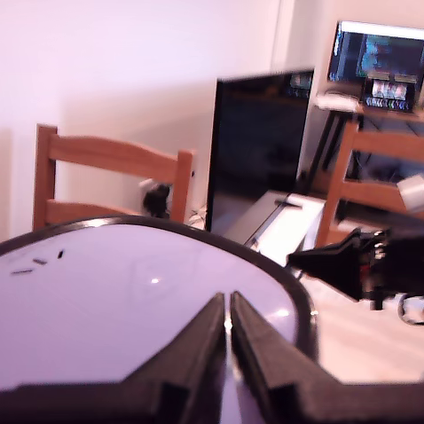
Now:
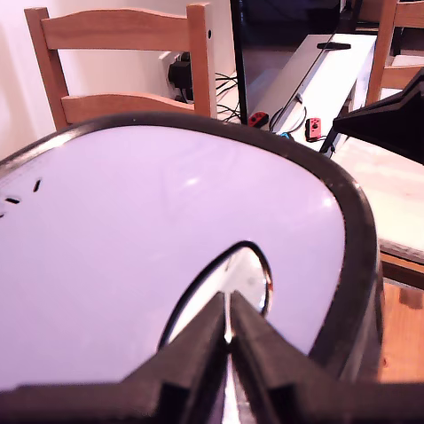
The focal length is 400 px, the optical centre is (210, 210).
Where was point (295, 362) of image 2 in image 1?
on the gripper
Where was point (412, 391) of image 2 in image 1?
on the gripper
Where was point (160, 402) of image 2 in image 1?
on the gripper
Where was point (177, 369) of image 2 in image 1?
on the gripper
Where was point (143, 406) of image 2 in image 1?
on the gripper
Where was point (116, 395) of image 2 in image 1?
on the gripper
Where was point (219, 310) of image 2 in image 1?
on the gripper
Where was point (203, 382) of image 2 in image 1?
on the gripper
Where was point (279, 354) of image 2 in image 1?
on the gripper
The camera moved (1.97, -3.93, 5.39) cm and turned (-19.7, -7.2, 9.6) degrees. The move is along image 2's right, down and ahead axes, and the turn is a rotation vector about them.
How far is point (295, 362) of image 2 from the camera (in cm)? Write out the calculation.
Same point in image 1: it moves with the camera, so can't triangulate
Depth ≈ 8.6 cm
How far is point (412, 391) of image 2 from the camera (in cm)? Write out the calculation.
Same point in image 1: it moves with the camera, so can't triangulate
Depth ≈ 5.5 cm
